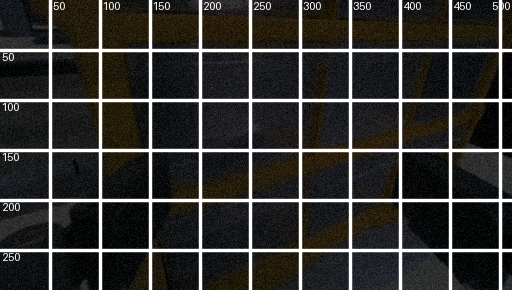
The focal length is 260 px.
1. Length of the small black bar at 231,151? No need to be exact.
Roughly 5 cm
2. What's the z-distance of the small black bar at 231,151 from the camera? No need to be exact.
Roughly 16 cm
